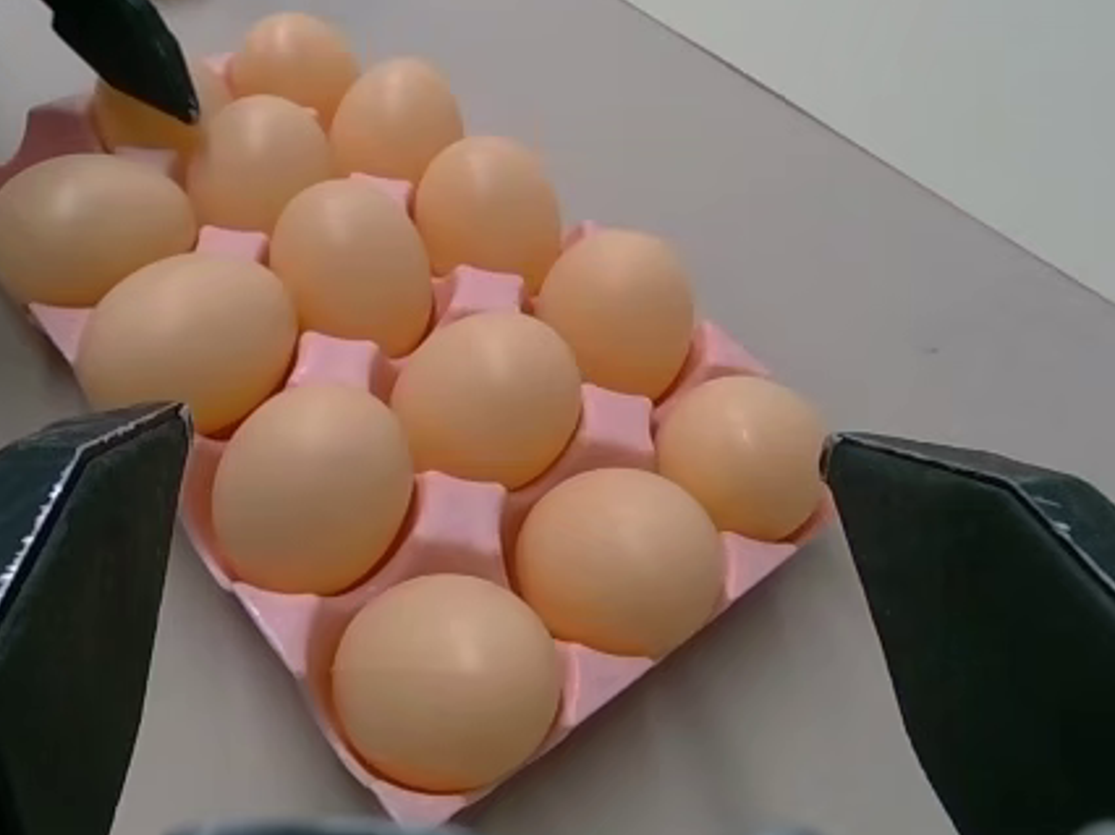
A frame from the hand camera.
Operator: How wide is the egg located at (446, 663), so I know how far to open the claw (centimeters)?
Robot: 3.9 centimeters
